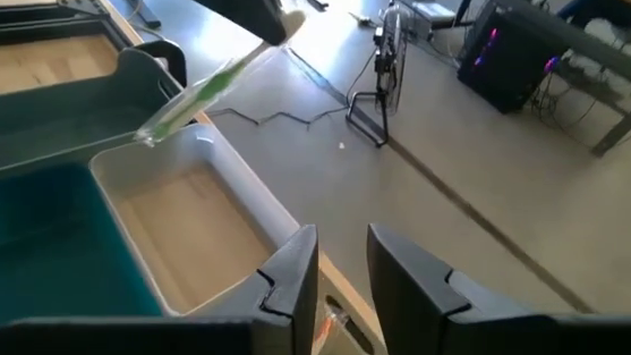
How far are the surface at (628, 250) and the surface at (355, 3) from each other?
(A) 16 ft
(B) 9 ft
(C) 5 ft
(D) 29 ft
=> B
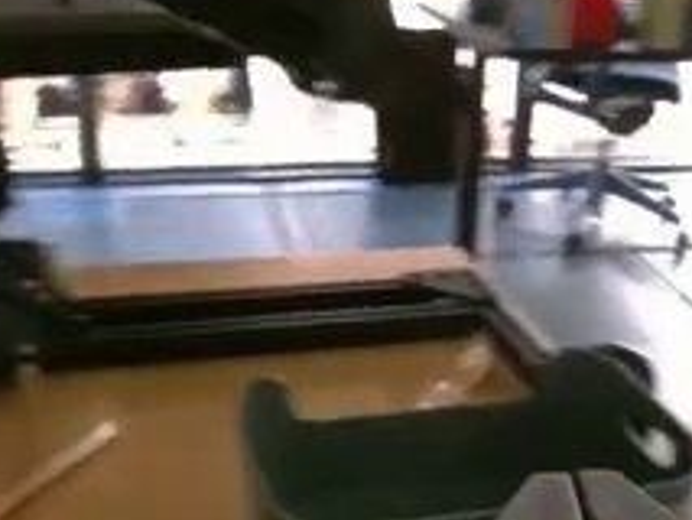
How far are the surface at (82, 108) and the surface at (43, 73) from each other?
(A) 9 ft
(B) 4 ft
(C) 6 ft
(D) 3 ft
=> A
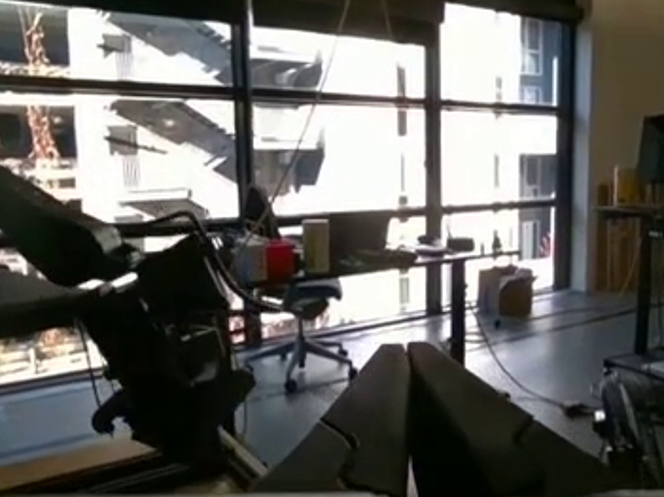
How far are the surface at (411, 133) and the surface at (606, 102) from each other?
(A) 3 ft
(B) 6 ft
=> B
